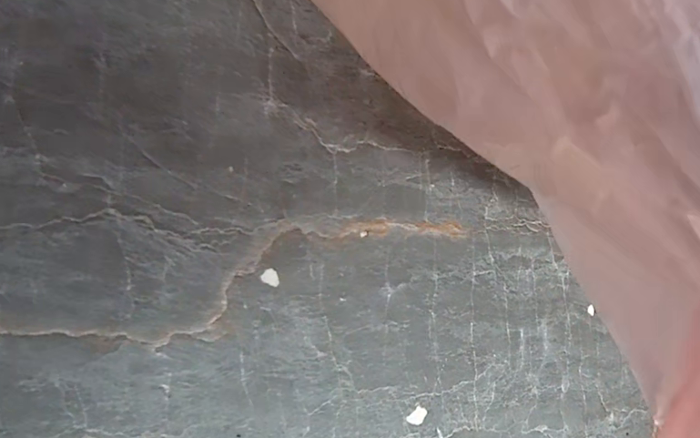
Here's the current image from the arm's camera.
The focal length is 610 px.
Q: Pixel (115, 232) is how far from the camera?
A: 232 mm
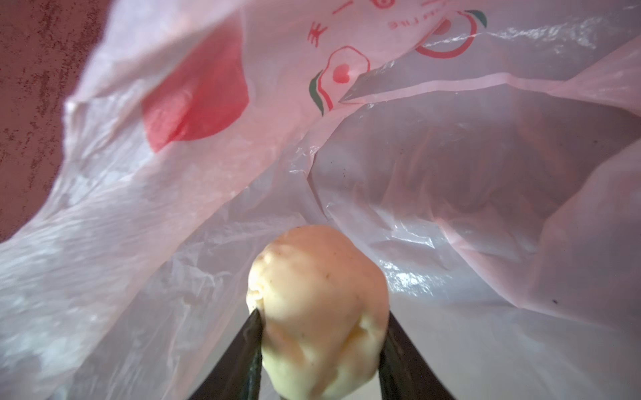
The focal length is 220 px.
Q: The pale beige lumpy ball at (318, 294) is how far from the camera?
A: 79 mm
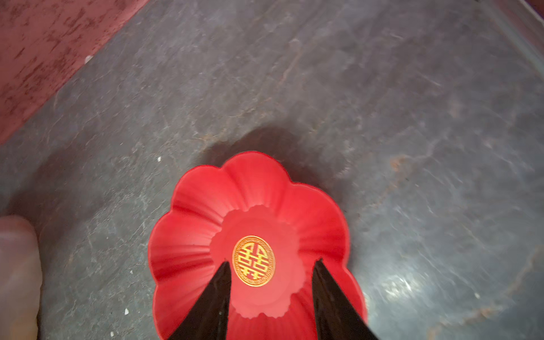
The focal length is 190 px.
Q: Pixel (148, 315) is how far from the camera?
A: 301 mm
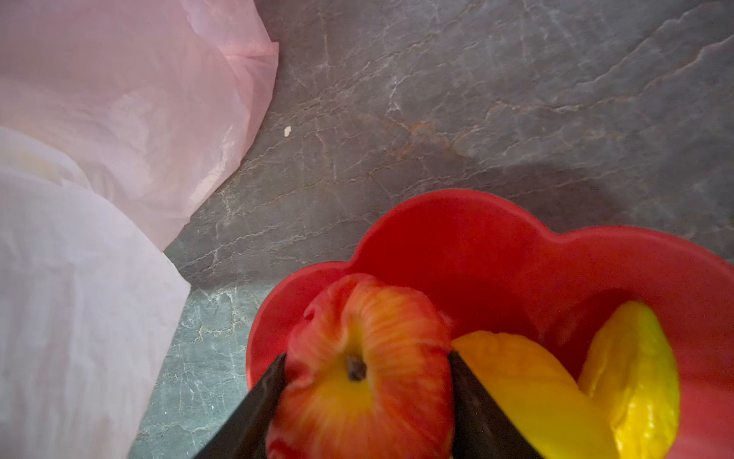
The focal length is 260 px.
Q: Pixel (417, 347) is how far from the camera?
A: 80 mm
